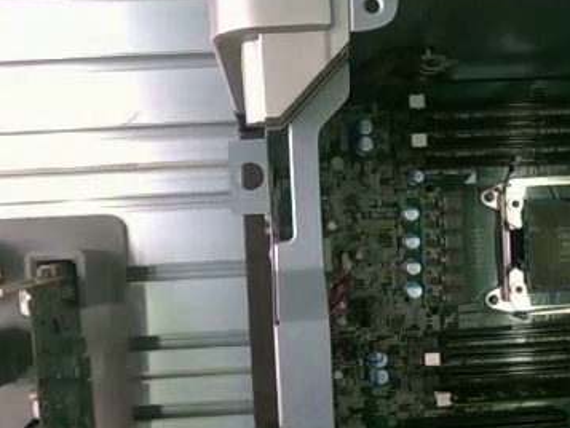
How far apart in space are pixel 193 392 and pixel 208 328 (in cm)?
3.8

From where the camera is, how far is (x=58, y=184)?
0.361 metres

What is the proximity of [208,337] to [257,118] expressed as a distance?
0.187m

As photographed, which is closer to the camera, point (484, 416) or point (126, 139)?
point (484, 416)

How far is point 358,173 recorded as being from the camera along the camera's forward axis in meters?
0.344

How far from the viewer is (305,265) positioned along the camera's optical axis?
205mm

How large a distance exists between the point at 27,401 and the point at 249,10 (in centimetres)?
26.4

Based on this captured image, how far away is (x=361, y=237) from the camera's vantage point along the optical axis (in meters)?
0.342

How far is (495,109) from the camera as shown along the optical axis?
0.343 metres

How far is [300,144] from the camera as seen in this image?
20.9 cm

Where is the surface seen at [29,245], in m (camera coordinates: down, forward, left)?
(0.018, 0.354, 0.143)

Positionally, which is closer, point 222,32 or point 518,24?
point 222,32

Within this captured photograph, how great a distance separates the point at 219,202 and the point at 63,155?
3.61 inches

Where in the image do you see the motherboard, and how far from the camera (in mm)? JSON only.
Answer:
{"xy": [561, 360], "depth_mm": 336}

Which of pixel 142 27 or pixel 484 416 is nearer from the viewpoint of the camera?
pixel 484 416

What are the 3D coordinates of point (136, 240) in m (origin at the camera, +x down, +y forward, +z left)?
(0.015, 0.359, 0.084)

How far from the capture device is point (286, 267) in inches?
8.06

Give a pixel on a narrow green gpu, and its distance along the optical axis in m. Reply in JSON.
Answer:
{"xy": [66, 408], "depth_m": 0.291}

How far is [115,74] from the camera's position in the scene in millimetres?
363
